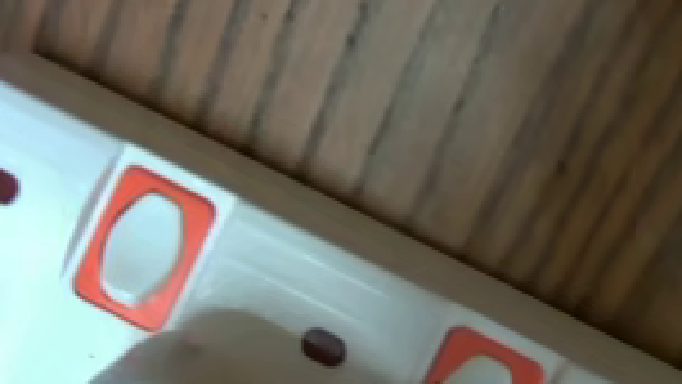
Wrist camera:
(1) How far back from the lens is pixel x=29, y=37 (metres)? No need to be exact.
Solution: roughly 0.16 metres
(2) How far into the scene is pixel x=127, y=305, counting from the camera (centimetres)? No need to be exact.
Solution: roughly 13 centimetres
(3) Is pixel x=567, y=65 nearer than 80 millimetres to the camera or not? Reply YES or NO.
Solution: NO
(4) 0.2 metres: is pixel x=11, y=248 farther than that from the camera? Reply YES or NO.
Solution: NO
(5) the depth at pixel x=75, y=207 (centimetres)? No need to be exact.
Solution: roughly 13 centimetres
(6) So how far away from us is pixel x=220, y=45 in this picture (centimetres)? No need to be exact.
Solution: roughly 14 centimetres
